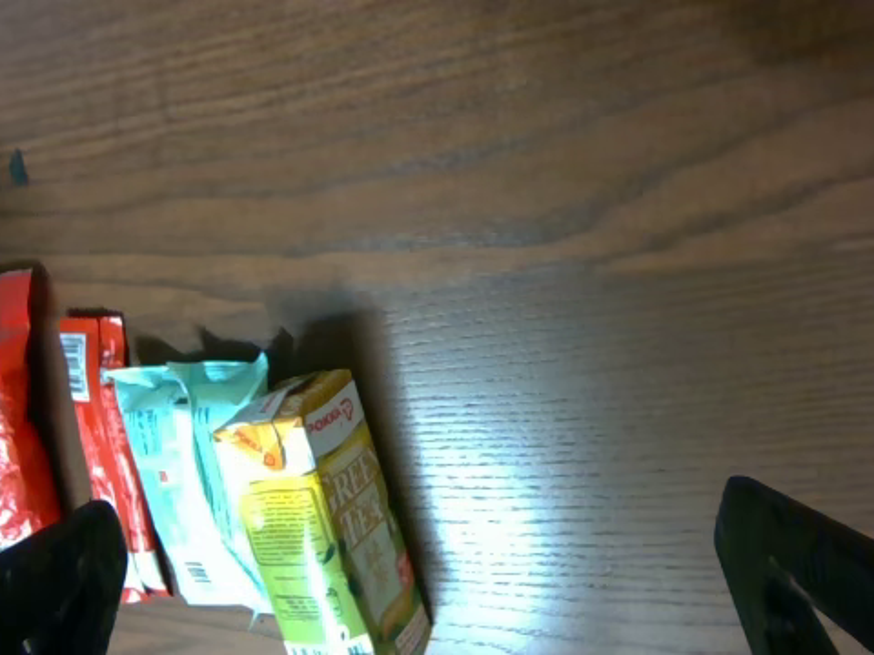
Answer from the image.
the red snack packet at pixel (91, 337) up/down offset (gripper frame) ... 5.1 cm down
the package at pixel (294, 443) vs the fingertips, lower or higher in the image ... higher
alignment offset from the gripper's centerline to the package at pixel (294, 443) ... 3.9 cm left, 5.3 cm down
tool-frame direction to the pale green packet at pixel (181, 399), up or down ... down
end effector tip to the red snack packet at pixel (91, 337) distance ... 24.0 cm
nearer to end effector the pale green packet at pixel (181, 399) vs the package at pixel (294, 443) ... the package
